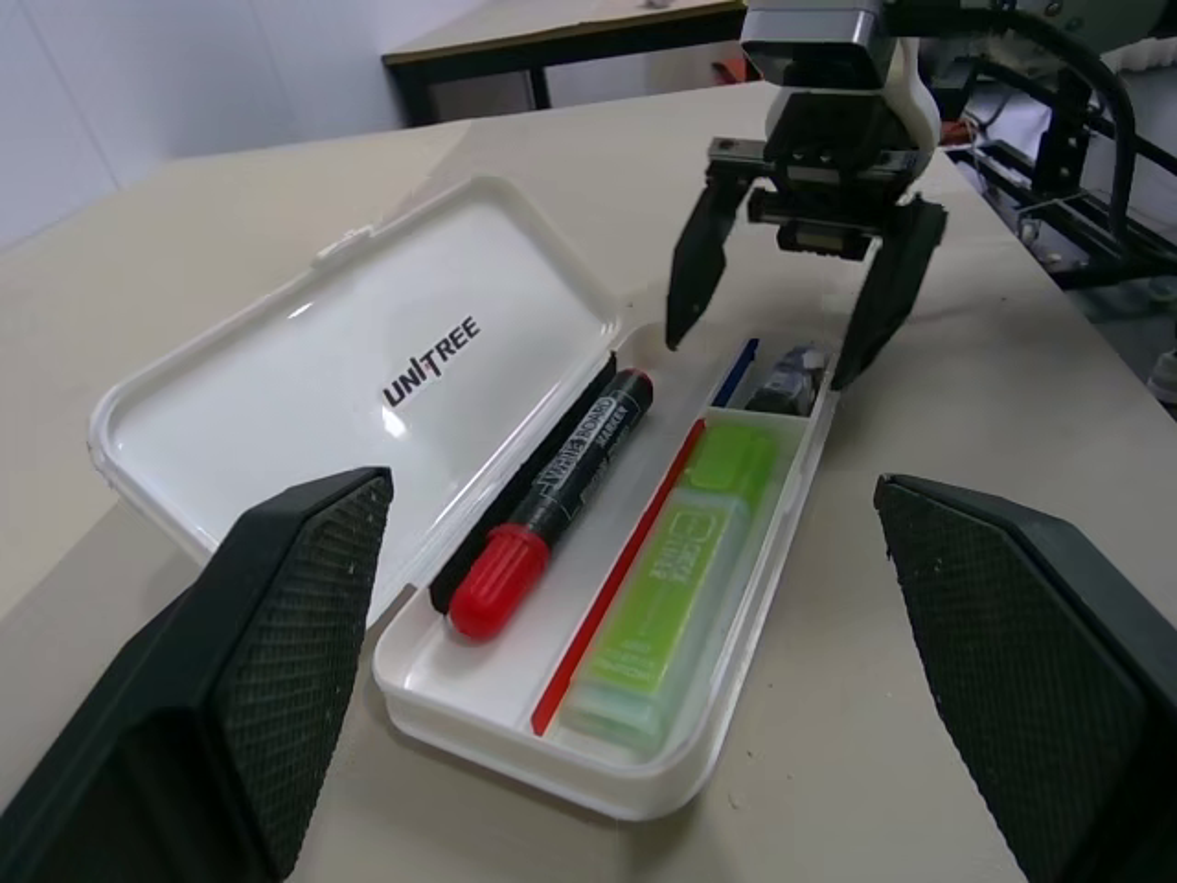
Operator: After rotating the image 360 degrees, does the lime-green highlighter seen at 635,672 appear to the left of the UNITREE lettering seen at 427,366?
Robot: no
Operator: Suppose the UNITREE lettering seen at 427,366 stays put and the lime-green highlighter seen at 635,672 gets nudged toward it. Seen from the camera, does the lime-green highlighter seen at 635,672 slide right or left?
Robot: left
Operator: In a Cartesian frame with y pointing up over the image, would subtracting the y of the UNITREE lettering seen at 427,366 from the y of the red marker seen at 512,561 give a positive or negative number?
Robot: negative
